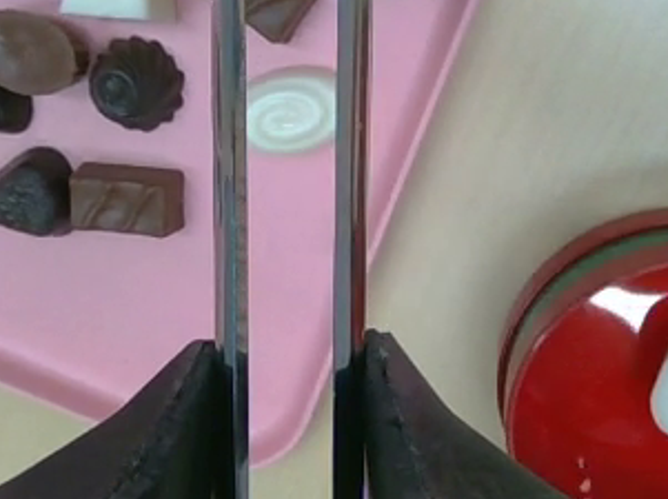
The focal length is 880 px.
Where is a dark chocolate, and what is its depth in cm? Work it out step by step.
Position in the image: (134, 83)
Edges: (89, 84), (183, 84)
Apparent span = 183 - 89 = 94 px
True span ≈ 2.8 cm
Distance = focal length * true span / apparent span = 880 * 2.8 / 94 = 26.2 cm
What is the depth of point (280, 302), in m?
0.293
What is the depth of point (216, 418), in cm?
12.5
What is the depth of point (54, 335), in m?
0.312
